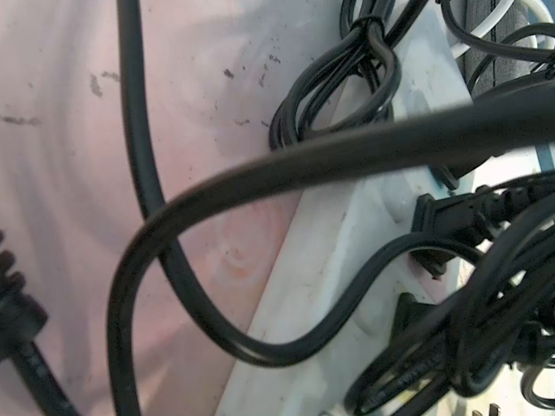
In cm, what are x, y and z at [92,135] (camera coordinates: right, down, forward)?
(-4.3, -1.5, 9.1)

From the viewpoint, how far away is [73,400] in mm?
78

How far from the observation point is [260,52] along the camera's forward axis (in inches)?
5.38

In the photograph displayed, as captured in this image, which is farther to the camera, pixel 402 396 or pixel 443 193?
pixel 443 193

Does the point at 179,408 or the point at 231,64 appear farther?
the point at 231,64

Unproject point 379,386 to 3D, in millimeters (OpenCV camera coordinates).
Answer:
(28, 46, 101)

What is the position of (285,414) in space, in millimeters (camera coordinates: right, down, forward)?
(2, 47, 89)

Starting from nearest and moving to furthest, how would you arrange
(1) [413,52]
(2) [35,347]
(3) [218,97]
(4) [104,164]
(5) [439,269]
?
(2) [35,347], (4) [104,164], (3) [218,97], (5) [439,269], (1) [413,52]

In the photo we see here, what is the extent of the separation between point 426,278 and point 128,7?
0.404 feet

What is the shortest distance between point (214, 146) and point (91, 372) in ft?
0.214

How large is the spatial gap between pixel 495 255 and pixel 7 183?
0.356ft

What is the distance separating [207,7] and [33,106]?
0.062m

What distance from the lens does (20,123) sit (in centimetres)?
8.1

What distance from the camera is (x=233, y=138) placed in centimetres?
12.2

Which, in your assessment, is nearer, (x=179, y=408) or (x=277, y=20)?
(x=179, y=408)

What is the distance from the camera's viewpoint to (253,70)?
133mm

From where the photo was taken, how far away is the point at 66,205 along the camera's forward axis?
0.084 metres

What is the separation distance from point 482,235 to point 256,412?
3.50 inches

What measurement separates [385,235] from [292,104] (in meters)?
0.049

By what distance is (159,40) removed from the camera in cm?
10.9

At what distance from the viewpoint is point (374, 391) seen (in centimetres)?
10.1

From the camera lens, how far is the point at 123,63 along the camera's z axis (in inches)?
3.52

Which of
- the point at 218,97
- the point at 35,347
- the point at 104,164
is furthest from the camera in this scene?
the point at 218,97
